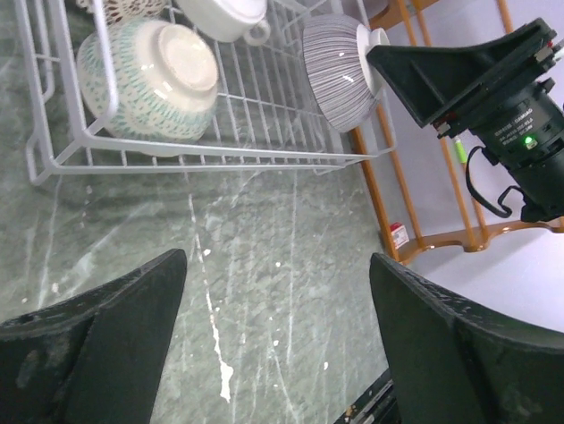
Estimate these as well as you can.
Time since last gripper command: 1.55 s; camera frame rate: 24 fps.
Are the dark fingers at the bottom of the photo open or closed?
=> The fingers are open, with a wide gap between them.
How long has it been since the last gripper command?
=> It has been 1.55 s since the last gripper command.
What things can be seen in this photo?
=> There is a white wire dish rack with bowls and a white cup, a striped bowl, a black robot arm, dark gripper fingers, a grey-green marbled surface and a wooden frame.
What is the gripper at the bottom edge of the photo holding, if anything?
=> Nothing
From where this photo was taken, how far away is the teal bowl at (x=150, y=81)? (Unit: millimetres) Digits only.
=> 246
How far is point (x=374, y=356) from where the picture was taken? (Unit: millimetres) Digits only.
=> 581
